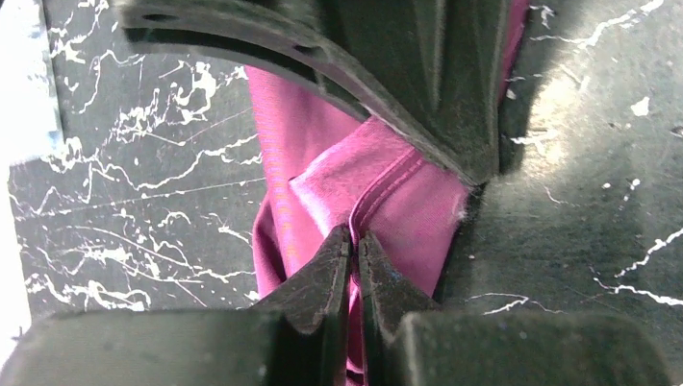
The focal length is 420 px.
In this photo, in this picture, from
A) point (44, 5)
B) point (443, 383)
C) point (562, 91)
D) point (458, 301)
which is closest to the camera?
point (443, 383)

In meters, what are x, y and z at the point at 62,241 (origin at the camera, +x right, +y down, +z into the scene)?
(-0.274, 0.048, 0.419)

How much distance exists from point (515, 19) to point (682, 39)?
2.02 inches

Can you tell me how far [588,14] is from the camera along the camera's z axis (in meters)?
0.137

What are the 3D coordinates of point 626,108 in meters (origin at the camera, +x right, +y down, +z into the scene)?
(0.097, -0.028, 0.135)

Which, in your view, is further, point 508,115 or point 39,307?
point 39,307

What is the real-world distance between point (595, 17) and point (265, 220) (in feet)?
0.564

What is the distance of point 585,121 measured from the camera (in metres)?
0.142

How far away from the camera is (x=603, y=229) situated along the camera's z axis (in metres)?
0.143

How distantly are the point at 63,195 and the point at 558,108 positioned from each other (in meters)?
0.430

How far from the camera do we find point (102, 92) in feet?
1.109

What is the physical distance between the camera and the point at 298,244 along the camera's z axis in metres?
0.202

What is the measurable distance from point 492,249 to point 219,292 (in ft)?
0.606

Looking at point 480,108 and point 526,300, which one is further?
point 526,300

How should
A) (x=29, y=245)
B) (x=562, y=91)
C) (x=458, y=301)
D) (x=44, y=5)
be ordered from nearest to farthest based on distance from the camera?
(x=562, y=91)
(x=458, y=301)
(x=44, y=5)
(x=29, y=245)

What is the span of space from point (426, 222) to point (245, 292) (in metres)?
0.145

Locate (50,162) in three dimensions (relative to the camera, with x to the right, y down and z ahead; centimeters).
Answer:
(-28.2, -3.0, 41.3)

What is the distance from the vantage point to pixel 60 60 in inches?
14.77

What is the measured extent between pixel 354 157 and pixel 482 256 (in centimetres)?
6.7

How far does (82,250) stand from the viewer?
1.293 ft

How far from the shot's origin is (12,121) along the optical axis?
44.0 centimetres

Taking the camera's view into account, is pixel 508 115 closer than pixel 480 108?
No

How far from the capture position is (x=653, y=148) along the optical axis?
0.431ft
